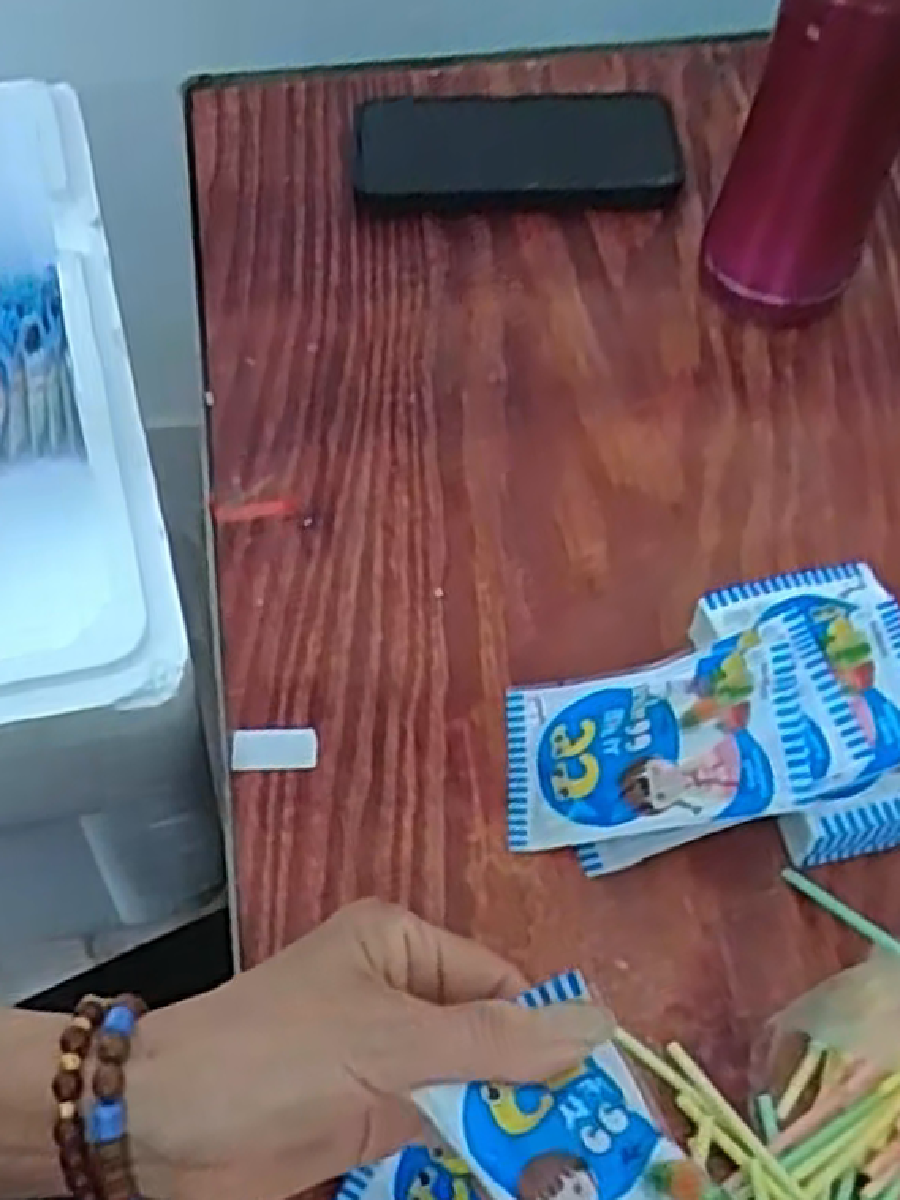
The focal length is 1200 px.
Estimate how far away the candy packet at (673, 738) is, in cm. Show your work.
Opposite edges: (506, 760), (802, 713)
Real size parallel to the image plane: about 10.8 cm
Apparent size = sqrt((802 - 506)^2 + (760 - 713)^2) = 300 px
Depth = focal length * real size / apparent size = 1200 * 10.8 / 300 = 43.2 cm
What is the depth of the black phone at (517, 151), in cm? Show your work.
Opposite edges: (352, 151), (682, 151)
Real size parallel to the image plane: about 17.2 cm
Apparent size = 682 - 352 = 330 px
Depth = focal length * real size / apparent size = 1200 * 17.2 / 330 = 62.5 cm
